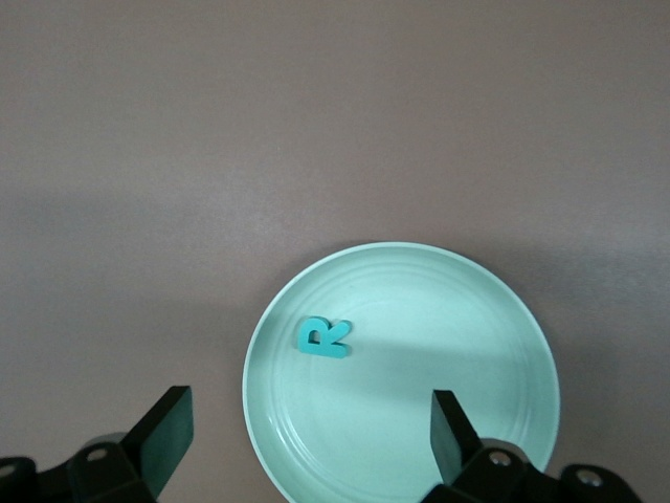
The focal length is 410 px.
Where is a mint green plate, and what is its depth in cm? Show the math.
Location: (338, 427)
Endpoints: (244, 372), (555, 372)
Size in the image = 555 - 244 = 311 px
Real size ~ 19.6 cm
Distance = focal length * real size / size in the image = 410 * 19.6 / 311 = 25.8 cm
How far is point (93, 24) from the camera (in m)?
0.30
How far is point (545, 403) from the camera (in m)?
0.25
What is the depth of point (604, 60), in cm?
26.3
